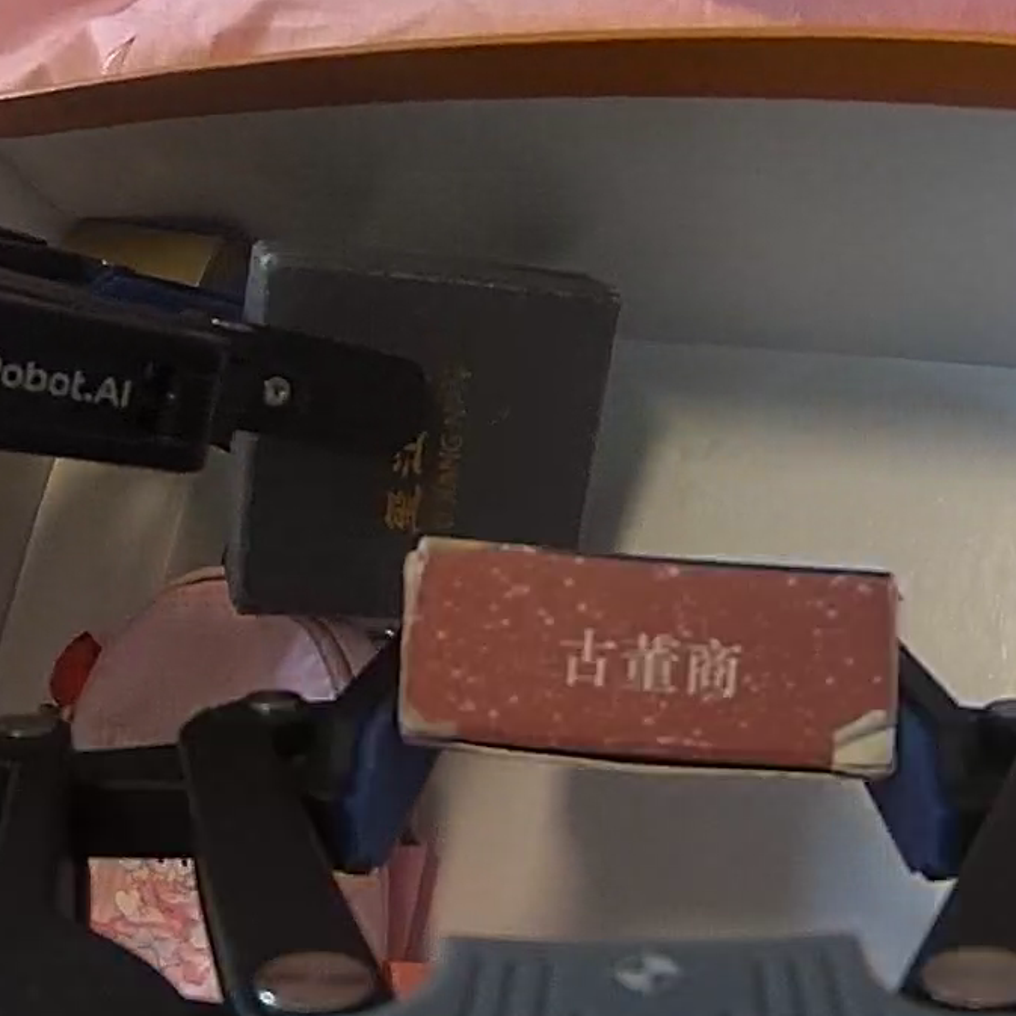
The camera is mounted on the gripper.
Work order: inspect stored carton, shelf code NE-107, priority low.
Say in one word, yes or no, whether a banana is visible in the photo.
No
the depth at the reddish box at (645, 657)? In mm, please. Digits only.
105
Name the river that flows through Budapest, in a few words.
The Danube
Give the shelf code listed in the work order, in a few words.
Shelf code NE-107
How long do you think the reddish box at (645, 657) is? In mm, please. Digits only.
48
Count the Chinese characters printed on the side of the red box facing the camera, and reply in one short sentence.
There are three Chinese characters on it.
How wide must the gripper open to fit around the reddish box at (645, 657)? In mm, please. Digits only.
20
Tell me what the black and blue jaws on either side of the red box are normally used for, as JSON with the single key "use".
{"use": "gripping and moving objects"}
